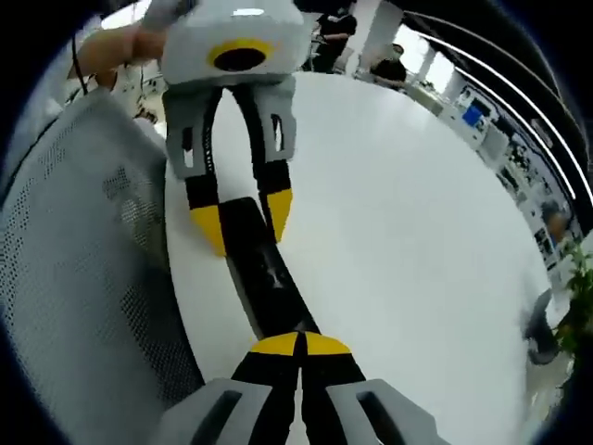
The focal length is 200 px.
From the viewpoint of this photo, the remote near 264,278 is 14 centimeters away.
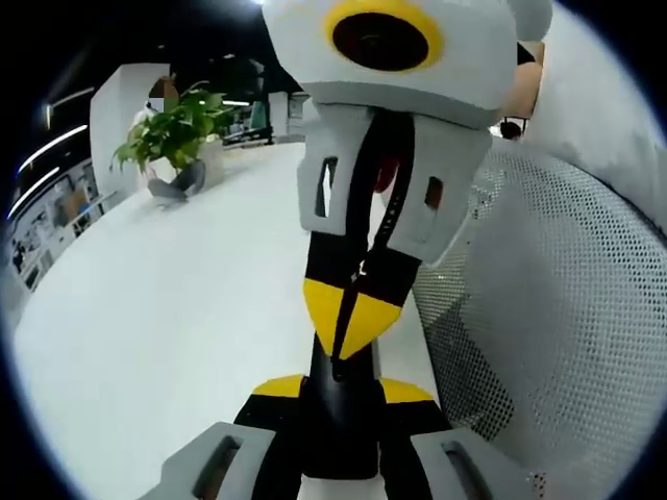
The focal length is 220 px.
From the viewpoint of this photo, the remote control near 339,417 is 9 centimeters away.
